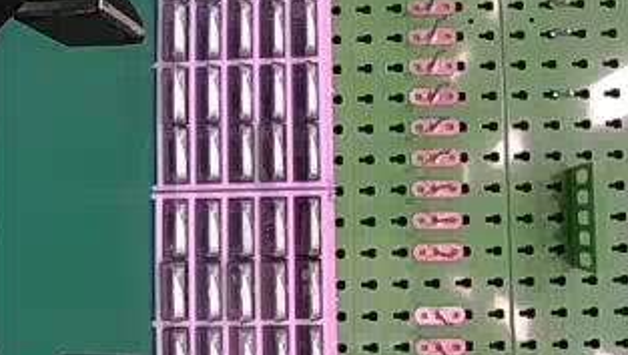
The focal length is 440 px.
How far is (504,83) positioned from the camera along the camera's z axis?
0.679 metres

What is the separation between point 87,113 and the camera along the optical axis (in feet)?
1.478

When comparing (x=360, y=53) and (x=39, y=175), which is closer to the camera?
(x=39, y=175)

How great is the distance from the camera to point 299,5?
22.42 inches

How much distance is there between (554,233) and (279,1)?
528mm

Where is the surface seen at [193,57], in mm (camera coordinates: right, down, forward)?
(-152, -154, 578)

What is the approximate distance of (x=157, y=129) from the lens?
579 millimetres

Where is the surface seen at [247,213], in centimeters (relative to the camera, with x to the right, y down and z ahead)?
(-8.0, 4.5, 54.1)

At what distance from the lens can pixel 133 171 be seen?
0.525 metres

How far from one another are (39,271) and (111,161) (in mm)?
146

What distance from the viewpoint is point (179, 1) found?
0.582m

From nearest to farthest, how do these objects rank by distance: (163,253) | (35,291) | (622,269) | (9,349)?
(9,349), (35,291), (163,253), (622,269)

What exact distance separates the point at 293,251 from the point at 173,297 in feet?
0.515

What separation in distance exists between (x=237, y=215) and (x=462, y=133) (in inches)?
14.67

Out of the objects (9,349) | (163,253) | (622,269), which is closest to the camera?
(9,349)

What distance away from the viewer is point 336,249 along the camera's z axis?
0.677 metres

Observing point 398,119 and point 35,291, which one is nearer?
point 35,291

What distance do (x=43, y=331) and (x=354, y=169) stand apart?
453 millimetres

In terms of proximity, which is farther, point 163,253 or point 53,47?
point 163,253

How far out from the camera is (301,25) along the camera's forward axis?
0.567 metres

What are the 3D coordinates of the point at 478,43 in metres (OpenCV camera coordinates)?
(0.267, -0.218, 0.691)

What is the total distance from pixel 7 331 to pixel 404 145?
538mm

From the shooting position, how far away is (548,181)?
2.141ft
